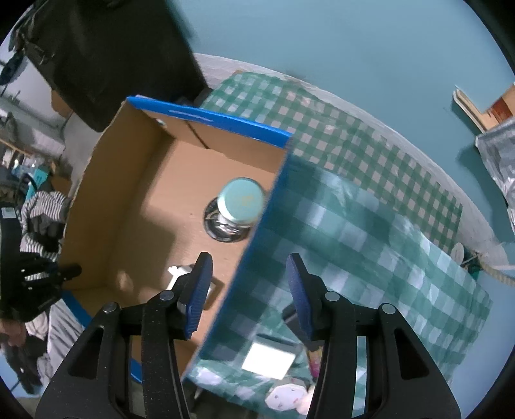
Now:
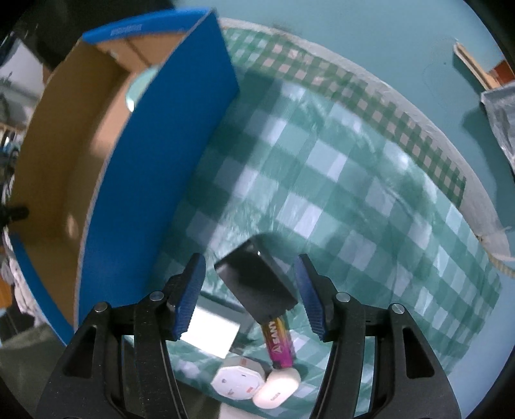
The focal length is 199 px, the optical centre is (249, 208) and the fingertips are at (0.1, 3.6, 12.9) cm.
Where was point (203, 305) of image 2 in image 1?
[263, 342]
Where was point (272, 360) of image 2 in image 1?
[313, 376]
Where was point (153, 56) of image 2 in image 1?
[211, 140]
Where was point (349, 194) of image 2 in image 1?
[368, 260]
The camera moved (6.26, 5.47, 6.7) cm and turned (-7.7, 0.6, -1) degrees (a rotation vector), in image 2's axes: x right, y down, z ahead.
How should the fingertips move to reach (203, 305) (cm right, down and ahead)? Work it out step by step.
Same point in image 1: (263, 342)
Lens distortion: too large to triangulate
Depth by eye ≈ 16.8 cm
Right of the camera ≈ -4.3 cm
Down from the camera ≈ 9.0 cm
Offset = (right, down, depth) - fingertips = (-4.3, 9.0, 16.8) - (0.1, 3.6, 12.9) = (-4.4, 5.4, 3.9) cm
Between the fingers? no
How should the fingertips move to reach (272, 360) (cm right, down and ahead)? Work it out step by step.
Same point in image 1: (313, 376)
Lens distortion: too large to triangulate
Depth by eye ≈ 16.8 cm
Right of the camera ≈ 2.5 cm
Down from the camera ≈ 16.4 cm
Offset = (right, down, depth) - fingertips = (2.5, 16.4, 16.8) - (0.1, 3.6, 12.9) = (2.4, 12.8, 3.9) cm
Between the fingers? no
